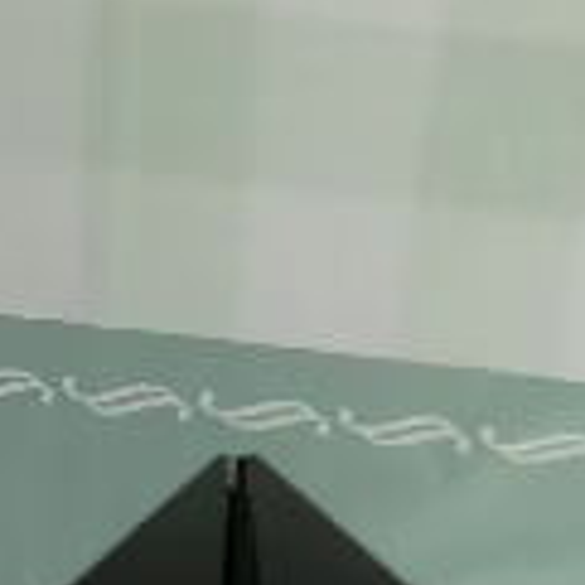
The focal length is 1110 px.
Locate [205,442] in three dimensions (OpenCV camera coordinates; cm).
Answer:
(-2.3, 4.0, 29.4)

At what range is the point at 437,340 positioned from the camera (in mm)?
282

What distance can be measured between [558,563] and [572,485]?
2.4cm

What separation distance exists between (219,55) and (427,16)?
1.90 inches

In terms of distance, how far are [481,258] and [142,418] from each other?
3.81 inches

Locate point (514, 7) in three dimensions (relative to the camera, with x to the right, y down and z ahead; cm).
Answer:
(5.0, -6.4, 25.2)

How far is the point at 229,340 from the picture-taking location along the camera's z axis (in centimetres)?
28.3

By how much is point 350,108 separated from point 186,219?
48mm

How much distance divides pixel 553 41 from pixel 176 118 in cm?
8.8

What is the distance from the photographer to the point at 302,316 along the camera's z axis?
0.920ft

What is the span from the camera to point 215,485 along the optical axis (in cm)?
17.7

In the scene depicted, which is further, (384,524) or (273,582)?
(384,524)

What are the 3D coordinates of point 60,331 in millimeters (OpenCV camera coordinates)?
(-60, 10, 283)

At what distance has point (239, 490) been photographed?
177mm

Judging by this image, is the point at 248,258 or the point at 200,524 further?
the point at 248,258

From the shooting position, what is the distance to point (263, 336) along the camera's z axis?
28.3 centimetres

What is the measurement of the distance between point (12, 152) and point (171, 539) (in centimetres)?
14.1

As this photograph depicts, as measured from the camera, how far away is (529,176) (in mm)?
266

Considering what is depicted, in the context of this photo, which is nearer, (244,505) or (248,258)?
(244,505)

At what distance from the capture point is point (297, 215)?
27.1 centimetres

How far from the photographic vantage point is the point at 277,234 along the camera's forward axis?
0.894 ft
